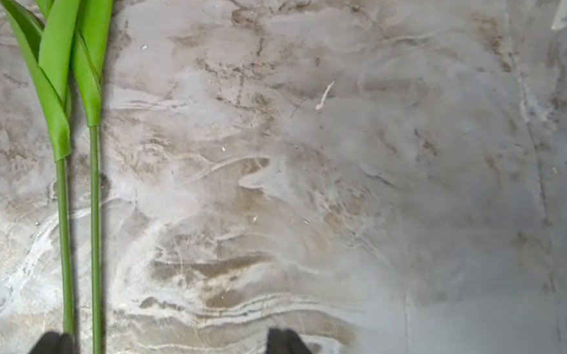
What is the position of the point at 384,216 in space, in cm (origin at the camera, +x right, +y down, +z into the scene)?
(5.1, 1.8, 26.5)

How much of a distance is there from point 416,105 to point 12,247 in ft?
0.813

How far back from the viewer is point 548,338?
0.894ft

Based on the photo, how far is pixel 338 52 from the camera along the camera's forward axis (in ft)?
0.864

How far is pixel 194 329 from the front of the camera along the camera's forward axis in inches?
9.95

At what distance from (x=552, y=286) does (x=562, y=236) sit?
24 millimetres

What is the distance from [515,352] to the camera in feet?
0.888

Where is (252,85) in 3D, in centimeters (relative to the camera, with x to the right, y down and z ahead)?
(-1.9, -5.1, 25.8)

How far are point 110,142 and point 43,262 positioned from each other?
0.077 m

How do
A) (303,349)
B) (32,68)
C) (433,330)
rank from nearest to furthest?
(303,349), (32,68), (433,330)

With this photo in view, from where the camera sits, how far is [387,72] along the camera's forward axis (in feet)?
0.873

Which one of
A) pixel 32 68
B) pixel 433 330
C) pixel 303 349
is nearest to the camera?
pixel 303 349

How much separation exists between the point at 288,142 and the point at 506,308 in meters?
0.133

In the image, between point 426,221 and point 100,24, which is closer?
point 100,24

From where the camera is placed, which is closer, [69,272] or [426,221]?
[69,272]

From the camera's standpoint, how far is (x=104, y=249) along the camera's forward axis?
0.247m

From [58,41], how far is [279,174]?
14.7 cm

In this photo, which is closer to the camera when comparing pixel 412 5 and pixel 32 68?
pixel 32 68

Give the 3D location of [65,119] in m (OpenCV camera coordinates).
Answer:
(-0.127, -0.030, 0.233)

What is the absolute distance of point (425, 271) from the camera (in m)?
0.266

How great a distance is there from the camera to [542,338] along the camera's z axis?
0.272m

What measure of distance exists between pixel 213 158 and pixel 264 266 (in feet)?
0.203

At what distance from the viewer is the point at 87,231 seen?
246 millimetres
